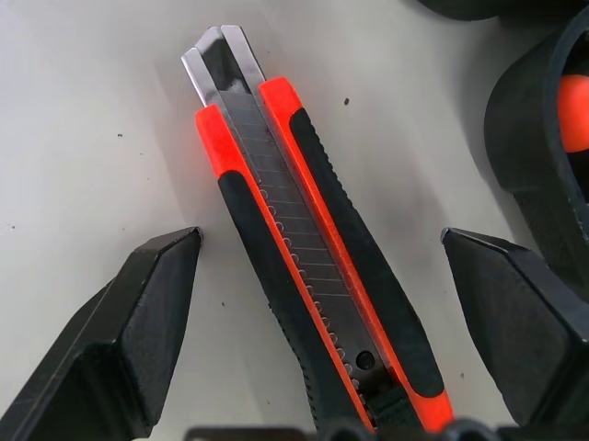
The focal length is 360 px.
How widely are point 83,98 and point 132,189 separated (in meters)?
0.028

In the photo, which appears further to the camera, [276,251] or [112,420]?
[276,251]

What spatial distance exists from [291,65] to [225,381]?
9.1 centimetres

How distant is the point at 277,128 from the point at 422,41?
5.7 centimetres

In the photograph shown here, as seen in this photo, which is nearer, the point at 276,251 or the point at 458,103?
the point at 276,251

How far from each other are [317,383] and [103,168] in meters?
0.079

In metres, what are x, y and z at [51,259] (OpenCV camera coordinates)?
(-0.064, 0.009, 0.095)

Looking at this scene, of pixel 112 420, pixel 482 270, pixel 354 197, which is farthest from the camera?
pixel 354 197

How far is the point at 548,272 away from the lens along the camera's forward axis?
69mm

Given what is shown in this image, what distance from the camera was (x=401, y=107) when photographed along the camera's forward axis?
11.0 centimetres

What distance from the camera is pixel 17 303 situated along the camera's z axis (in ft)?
0.307

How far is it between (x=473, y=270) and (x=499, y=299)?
11 millimetres

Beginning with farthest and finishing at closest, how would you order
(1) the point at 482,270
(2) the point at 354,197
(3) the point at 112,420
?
(2) the point at 354,197
(1) the point at 482,270
(3) the point at 112,420

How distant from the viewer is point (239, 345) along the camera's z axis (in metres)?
0.099

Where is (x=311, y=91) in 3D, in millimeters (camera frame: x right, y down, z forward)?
(5, -39, 107)

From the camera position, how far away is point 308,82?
10.7 cm

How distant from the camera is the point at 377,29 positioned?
0.110m

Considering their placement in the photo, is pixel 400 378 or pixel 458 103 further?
pixel 458 103

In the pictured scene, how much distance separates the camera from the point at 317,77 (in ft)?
0.351

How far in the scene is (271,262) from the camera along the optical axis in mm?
90

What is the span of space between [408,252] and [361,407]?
0.045m

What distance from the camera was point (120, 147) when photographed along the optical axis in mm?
98

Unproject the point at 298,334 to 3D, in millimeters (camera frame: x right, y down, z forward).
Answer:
(1, 27, 89)
